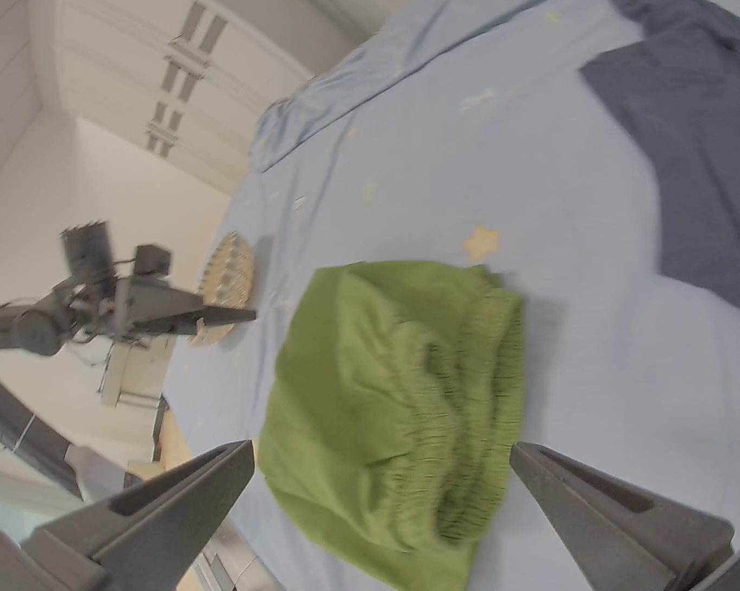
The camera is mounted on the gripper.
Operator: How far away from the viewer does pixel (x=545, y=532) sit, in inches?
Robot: 5 inches
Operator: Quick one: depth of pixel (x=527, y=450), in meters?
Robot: 0.07 meters
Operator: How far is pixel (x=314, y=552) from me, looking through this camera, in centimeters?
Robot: 23 centimeters
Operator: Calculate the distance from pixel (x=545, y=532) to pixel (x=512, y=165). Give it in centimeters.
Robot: 31 centimeters
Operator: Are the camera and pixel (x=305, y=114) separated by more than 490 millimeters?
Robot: yes
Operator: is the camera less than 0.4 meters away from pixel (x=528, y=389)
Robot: yes
